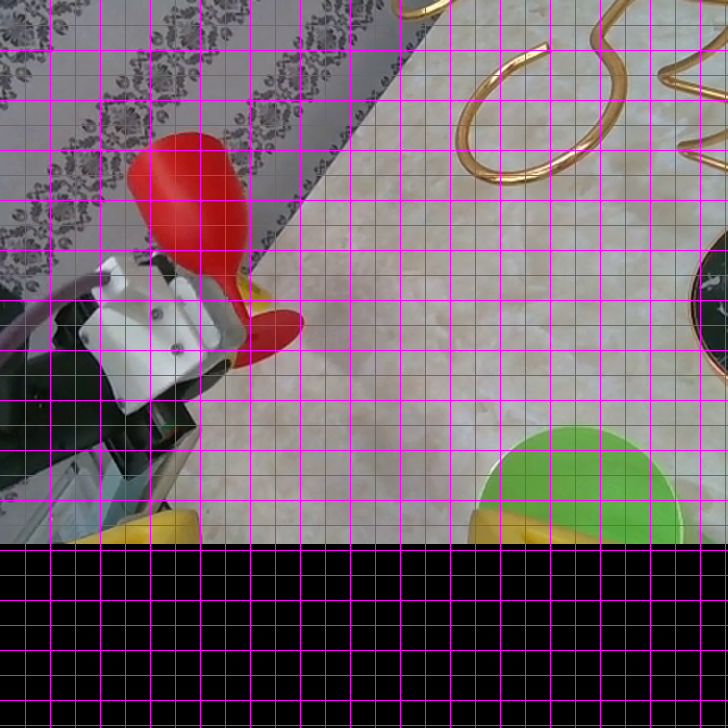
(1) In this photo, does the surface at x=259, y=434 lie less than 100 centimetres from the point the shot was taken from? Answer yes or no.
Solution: Yes
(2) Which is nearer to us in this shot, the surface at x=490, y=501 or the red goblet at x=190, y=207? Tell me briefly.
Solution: The surface at x=490, y=501, by the look of it.
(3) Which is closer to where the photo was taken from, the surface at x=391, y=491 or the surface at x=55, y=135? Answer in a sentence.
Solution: The surface at x=391, y=491 is closer to the camera.
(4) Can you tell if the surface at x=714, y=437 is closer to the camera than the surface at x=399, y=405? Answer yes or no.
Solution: Yes
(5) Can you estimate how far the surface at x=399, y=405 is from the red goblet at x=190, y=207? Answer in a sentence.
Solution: They're about 23.9 centimetres apart.
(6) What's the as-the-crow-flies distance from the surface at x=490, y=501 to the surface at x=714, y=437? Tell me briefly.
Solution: Looks like 19.4 centimetres.
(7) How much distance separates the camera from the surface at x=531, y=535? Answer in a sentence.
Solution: The camera is 8.1 centimetres from the surface at x=531, y=535.
